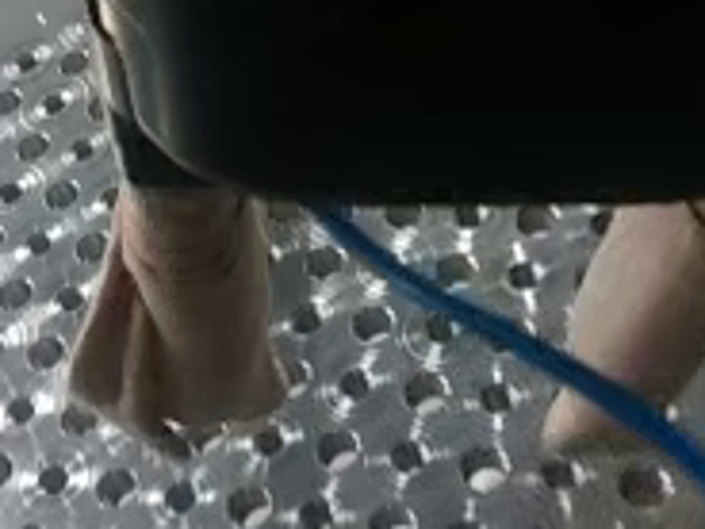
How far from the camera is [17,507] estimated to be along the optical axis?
0.23 m

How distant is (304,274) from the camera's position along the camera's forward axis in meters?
0.24

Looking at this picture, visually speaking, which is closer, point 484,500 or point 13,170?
point 484,500

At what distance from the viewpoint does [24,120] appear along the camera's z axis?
296 millimetres

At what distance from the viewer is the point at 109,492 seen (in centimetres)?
22.7

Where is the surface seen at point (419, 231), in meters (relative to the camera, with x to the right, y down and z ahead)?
(0.014, -0.007, 0.244)

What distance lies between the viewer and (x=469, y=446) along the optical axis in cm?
21.3

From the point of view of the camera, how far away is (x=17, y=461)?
23.6 centimetres

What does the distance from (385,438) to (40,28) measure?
163mm

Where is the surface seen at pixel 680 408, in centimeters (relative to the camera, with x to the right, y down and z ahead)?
(5.8, 2.6, 20.7)

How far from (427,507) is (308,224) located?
0.238 feet

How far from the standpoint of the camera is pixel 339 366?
0.23 meters

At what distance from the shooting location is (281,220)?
0.837 feet

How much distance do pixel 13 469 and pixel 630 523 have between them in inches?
4.82

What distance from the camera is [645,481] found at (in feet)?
0.66

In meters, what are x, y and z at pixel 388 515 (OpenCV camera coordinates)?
(0.007, 0.045, 0.209)

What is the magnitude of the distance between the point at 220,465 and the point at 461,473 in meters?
0.05

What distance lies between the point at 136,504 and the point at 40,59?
0.448 feet

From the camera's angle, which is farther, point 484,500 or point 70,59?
point 70,59

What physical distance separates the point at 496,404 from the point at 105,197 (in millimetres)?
111
